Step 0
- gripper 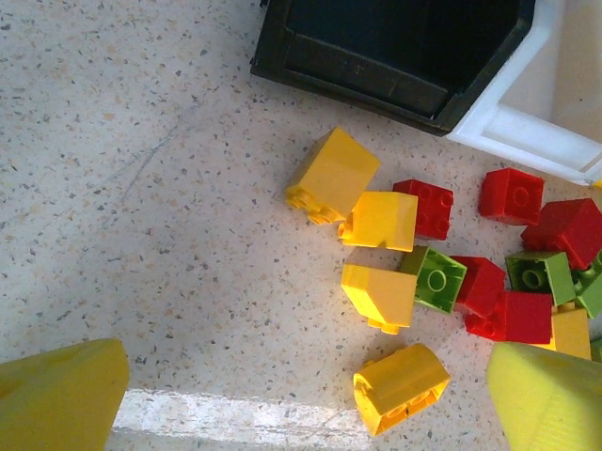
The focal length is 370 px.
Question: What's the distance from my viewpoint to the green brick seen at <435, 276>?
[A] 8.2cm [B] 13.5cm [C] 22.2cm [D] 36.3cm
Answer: C

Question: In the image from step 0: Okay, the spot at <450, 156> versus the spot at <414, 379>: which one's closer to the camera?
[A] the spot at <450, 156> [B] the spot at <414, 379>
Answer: B

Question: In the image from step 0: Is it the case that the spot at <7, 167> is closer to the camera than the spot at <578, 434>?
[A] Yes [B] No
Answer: B

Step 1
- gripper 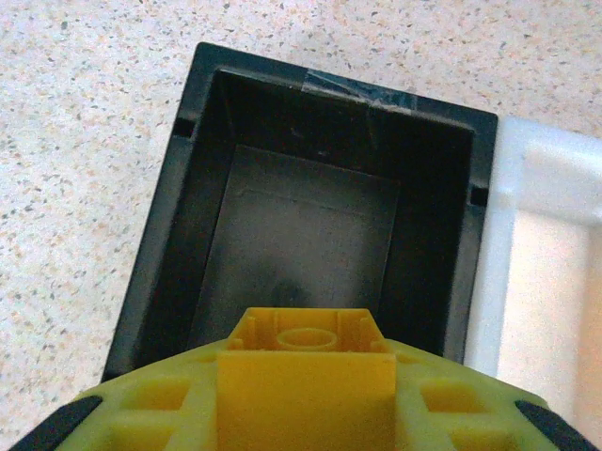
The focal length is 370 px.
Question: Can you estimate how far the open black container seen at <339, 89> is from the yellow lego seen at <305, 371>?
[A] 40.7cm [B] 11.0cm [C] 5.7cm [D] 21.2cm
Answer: B

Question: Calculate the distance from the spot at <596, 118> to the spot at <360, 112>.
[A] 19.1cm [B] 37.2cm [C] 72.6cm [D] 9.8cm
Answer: A

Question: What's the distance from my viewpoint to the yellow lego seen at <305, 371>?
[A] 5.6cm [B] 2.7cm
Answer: A

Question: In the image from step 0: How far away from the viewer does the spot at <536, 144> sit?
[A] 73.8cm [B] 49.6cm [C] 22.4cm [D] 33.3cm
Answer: C

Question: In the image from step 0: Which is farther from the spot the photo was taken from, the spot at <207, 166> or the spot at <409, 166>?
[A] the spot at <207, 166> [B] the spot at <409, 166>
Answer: B

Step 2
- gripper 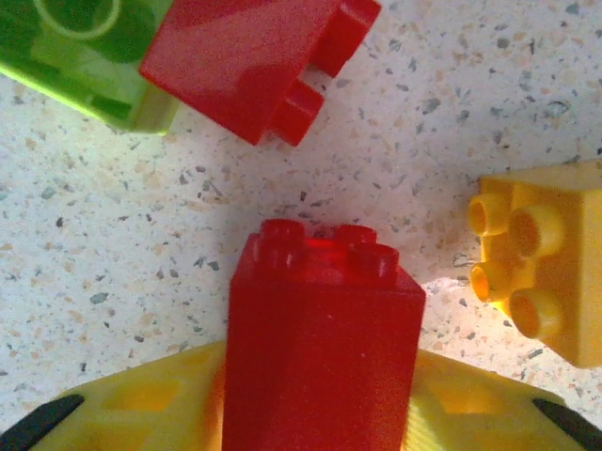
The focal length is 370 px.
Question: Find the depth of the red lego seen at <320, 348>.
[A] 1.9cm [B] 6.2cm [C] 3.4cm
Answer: B

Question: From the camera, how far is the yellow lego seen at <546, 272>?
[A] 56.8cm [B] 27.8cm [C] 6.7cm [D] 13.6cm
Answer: C

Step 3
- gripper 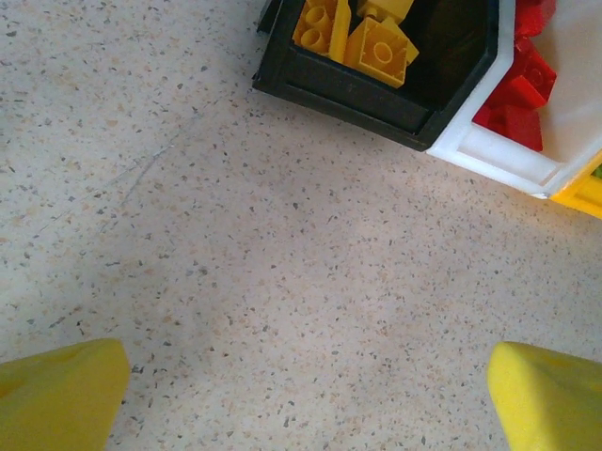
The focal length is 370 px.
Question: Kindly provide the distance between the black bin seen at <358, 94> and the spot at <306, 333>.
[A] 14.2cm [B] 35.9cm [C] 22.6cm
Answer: A

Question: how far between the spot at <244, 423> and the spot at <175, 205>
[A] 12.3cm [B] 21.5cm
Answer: A

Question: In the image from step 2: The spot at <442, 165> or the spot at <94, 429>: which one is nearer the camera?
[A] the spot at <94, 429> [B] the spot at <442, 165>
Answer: A

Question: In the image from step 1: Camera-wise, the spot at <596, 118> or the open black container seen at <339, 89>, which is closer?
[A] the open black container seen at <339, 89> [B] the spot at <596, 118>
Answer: A

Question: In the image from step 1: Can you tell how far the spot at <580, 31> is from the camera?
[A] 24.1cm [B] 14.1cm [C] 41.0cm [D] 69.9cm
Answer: A

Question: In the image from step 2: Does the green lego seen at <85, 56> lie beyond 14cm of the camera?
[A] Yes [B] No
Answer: B

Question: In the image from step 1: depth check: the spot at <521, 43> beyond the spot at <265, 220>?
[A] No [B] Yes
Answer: B

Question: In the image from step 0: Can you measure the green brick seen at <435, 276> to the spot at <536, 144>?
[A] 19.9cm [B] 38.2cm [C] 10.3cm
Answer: C

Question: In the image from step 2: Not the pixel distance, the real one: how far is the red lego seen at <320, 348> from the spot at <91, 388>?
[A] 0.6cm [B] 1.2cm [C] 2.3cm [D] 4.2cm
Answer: D

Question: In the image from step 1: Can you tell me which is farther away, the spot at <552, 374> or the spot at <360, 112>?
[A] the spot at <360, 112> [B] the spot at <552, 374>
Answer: B

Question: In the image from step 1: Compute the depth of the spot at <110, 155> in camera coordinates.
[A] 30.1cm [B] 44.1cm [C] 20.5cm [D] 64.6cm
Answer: C

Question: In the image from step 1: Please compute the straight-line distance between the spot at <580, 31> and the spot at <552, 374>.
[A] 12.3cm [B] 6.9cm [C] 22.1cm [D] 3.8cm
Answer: C

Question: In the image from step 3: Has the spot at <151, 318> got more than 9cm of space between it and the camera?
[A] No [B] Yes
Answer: B

